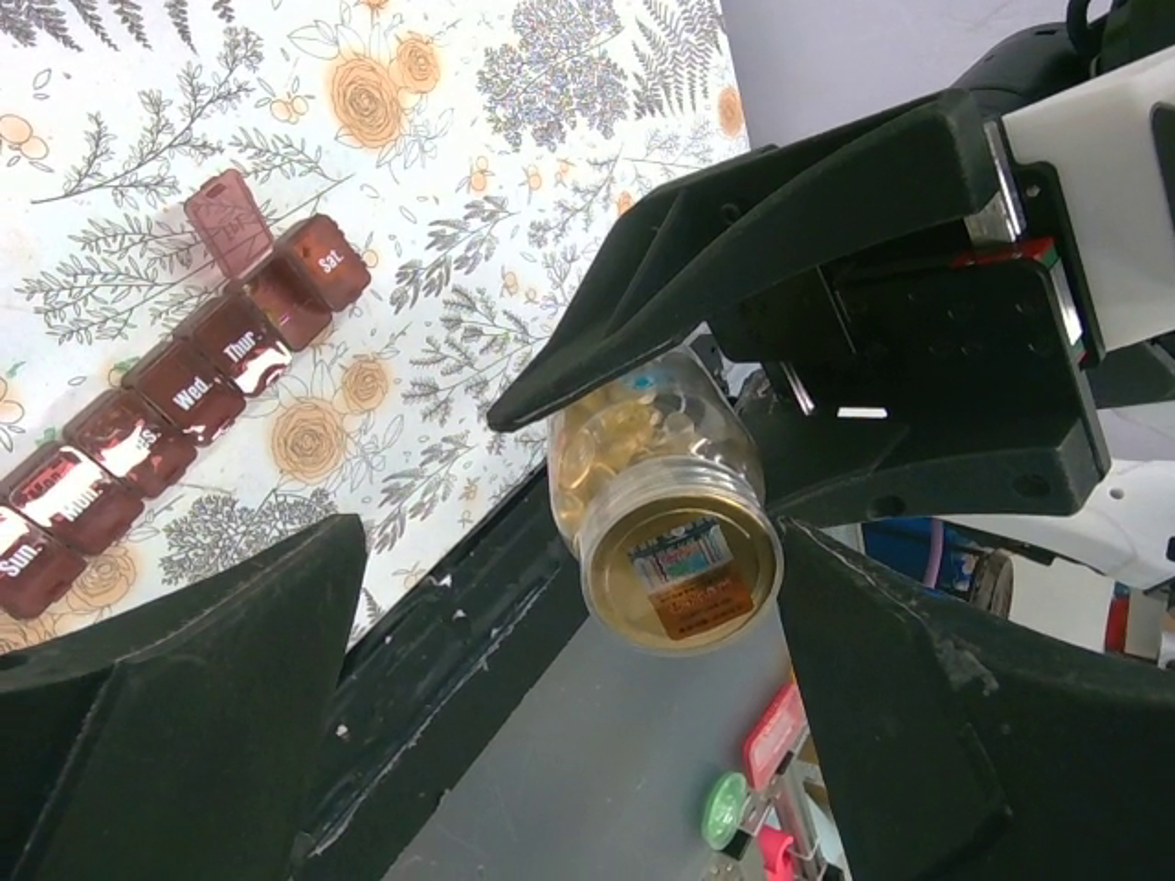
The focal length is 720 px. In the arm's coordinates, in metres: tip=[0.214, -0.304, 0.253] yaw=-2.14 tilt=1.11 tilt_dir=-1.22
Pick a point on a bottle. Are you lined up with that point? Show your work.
Bottle: at (654, 472)
Spot straight below the gripper: (566, 534)
Offset right in the picture ~ 0.006 m
Offset up in the picture ~ 0.013 m
Picture right, in the arm's axes = (cos(yaw), sin(yaw)) = (cos(-2.14), sin(-2.14)) = (-0.539, -0.842)
Picture up, in the arm's axes = (-sin(yaw), cos(yaw)) = (0.842, -0.539)
Move = offset right * picture right + offset up * picture up = 0.006 * (-0.539, -0.842) + 0.013 * (0.842, -0.539) = (0.008, -0.012) m
Goal = tip + move = (0.214, -0.304) + (0.008, -0.012) = (0.222, -0.316) m
Length of the move = sqrt(0.008**2 + (-0.012)**2) = 0.014 m
Lined up (within 0.02 m)? 0.014 < 0.02, so yes
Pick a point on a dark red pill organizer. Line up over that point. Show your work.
Dark red pill organizer: at (70, 500)
Spot straight below the gripper: (566, 534)
Offset right in the picture ~ -0.032 m
Offset up in the picture ~ -0.012 m (as if seen from straight overhead; perspective puts the point's pixel above the landing spot)
Picture right, in the arm's axes = (cos(yaw), sin(yaw)) = (cos(-2.14), sin(-2.14)) = (-0.539, -0.842)
Picture up, in the arm's axes = (-sin(yaw), cos(yaw)) = (0.842, -0.539)
Move = offset right * picture right + offset up * picture up = -0.032 * (-0.539, -0.842) + (-0.012) * (0.842, -0.539) = (0.007, 0.033) m
Goal = tip + move = (0.214, -0.304) + (0.007, 0.033) = (0.221, -0.271) m
Length of the move = sqrt(0.007**2 + 0.033**2) = 0.034 m
Lined up already (within 0.02 m)? 0.034 >= 0.02, so no
